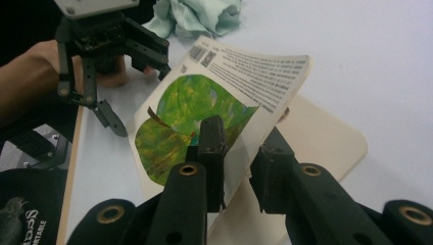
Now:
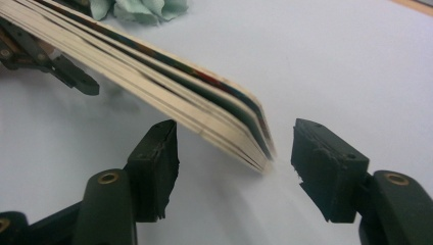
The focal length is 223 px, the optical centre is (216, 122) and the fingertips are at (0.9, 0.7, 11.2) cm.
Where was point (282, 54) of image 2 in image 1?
[335, 62]
